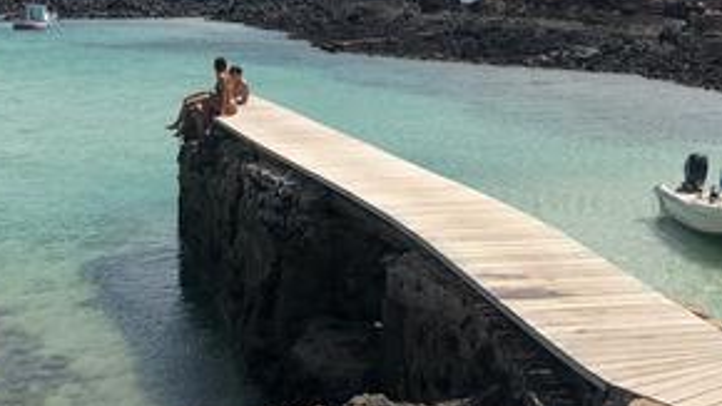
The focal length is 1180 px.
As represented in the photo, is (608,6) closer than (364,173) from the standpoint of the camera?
No

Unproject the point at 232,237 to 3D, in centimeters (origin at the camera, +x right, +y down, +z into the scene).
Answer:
(-173, 47, 1602)

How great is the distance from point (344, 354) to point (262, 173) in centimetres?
431

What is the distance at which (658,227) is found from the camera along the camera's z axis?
19.6 meters

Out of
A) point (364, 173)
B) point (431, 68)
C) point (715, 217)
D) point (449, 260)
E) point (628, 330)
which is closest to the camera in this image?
point (628, 330)

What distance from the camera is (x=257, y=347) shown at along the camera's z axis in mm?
13672

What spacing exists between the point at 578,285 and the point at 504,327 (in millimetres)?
1062

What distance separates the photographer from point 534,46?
2027 inches

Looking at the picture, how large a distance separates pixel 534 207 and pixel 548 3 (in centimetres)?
4542

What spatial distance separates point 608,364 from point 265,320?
5.89 metres

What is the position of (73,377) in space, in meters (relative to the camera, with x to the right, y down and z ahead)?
(-3.12, 1.89, 12.96)

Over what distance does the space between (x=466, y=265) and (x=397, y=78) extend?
34209 millimetres

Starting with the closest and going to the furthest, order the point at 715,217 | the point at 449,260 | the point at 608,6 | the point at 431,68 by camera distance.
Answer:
the point at 449,260 → the point at 715,217 → the point at 431,68 → the point at 608,6

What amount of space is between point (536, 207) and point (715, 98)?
19941 millimetres

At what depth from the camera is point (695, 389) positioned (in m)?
8.25

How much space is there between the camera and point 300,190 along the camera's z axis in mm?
14650

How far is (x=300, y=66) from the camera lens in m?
48.9

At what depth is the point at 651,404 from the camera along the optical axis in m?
8.02

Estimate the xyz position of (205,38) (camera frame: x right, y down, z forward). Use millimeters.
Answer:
(-8447, -8956, 64214)

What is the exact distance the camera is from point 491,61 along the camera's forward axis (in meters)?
50.6

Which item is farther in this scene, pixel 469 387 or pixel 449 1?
pixel 449 1

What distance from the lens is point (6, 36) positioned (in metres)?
65.4

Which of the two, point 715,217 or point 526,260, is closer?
point 526,260
